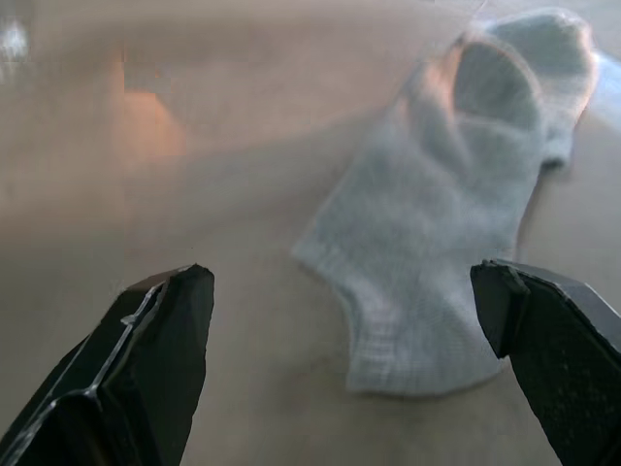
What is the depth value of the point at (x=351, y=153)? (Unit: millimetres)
191
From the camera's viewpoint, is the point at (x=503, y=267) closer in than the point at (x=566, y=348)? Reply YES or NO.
NO
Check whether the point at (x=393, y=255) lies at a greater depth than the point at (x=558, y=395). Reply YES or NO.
YES
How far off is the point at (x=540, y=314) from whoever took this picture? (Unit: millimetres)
76
